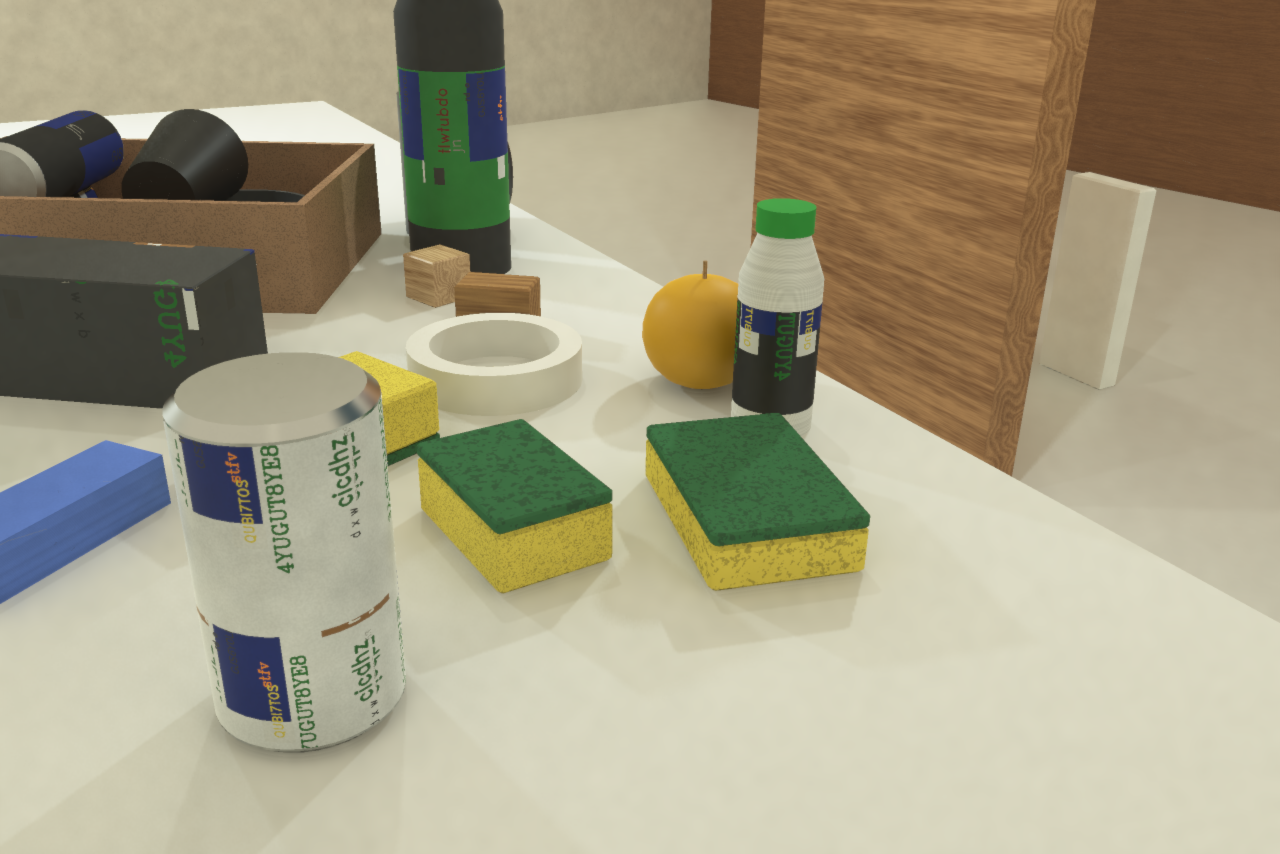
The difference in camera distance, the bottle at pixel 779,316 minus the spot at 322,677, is 0.209 m.
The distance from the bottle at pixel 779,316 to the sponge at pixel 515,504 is 0.186 m.
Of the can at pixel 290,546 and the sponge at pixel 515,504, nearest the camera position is the can.
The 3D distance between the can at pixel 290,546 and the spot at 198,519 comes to 0.029 m.
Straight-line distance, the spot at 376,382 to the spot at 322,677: 0.097 m.
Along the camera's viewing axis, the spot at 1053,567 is 0.498 m out.
